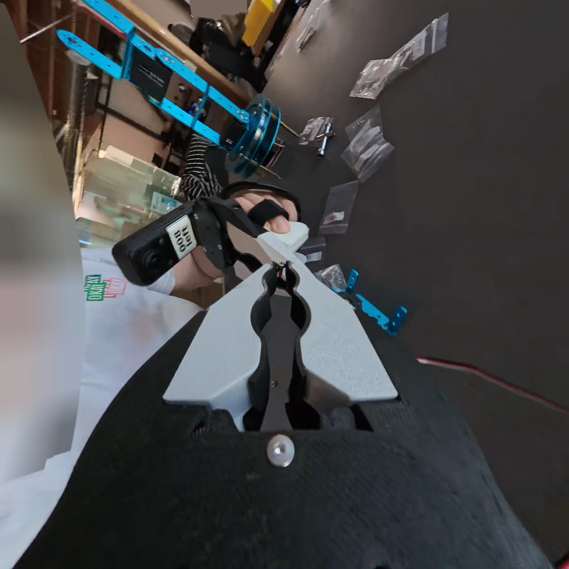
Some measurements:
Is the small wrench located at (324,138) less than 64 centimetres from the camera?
Yes

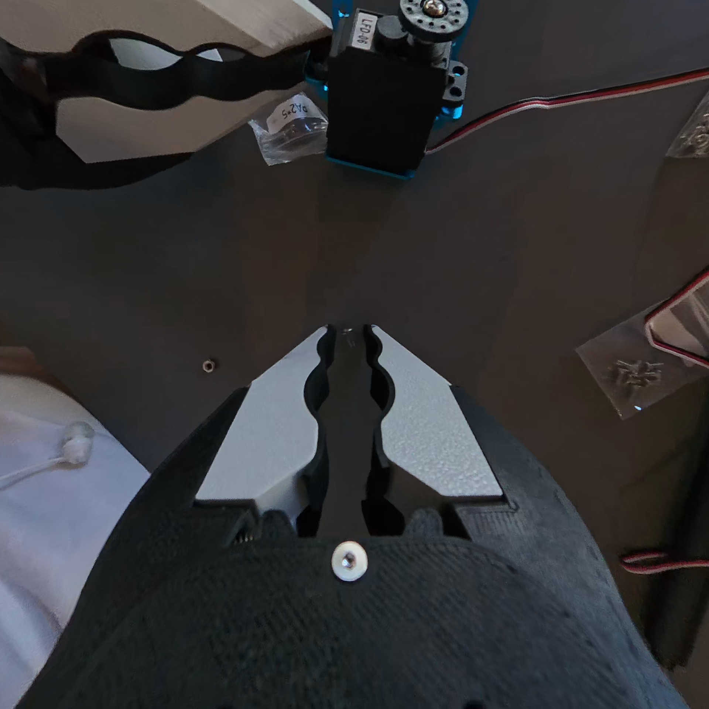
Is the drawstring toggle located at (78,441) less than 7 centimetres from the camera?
No

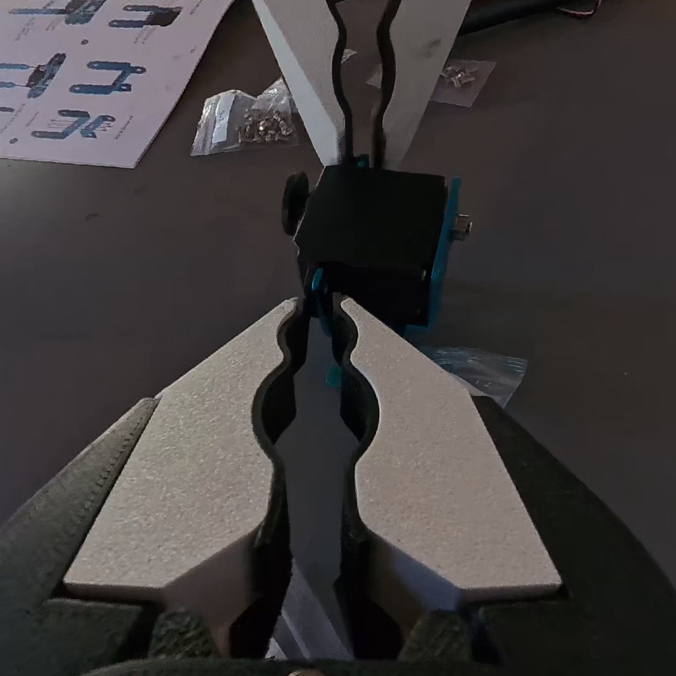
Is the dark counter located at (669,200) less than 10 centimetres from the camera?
No

